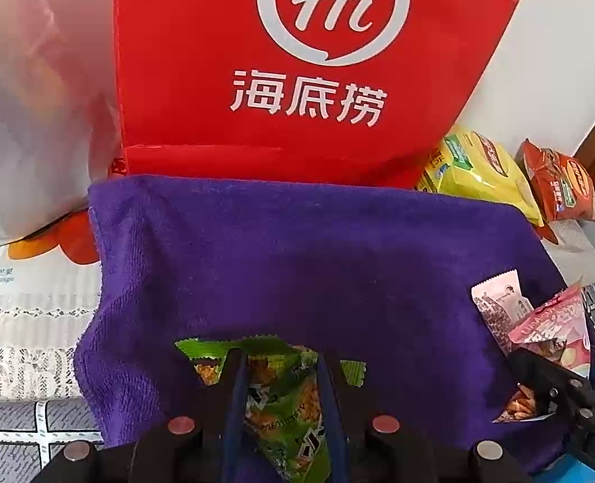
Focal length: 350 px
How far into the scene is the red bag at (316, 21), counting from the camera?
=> around 15.9 cm
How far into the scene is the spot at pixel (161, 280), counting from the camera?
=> around 16.5 cm
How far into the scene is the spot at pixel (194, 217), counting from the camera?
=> around 19.6 cm
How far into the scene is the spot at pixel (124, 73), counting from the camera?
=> around 15.4 cm
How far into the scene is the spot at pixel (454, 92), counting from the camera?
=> around 20.4 cm
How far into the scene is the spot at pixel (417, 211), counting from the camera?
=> around 25.0 cm
